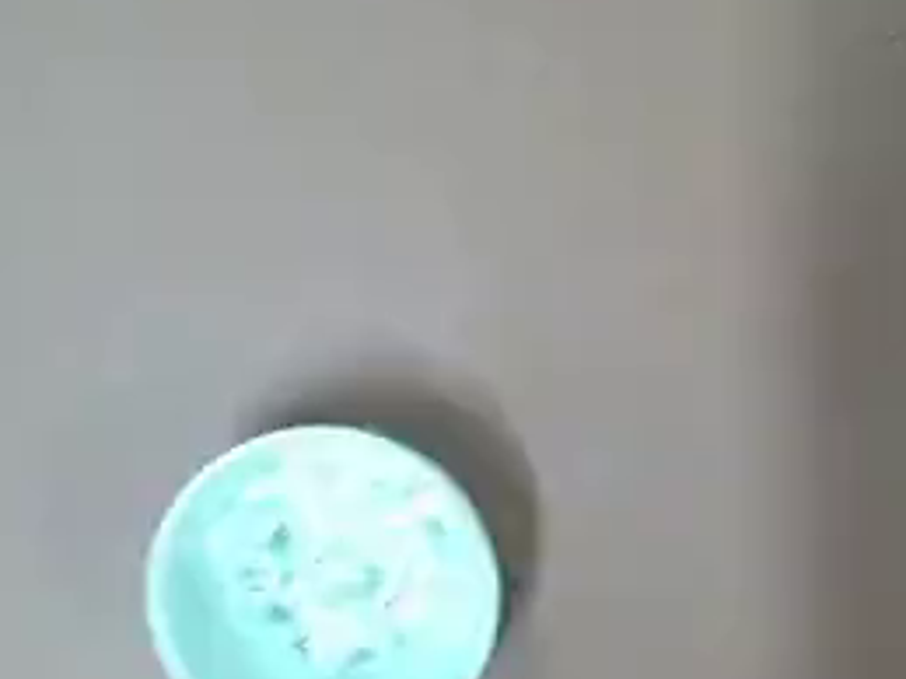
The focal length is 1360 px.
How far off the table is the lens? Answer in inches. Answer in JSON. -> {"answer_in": 22}
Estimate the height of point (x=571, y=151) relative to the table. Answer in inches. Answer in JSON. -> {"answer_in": 0}
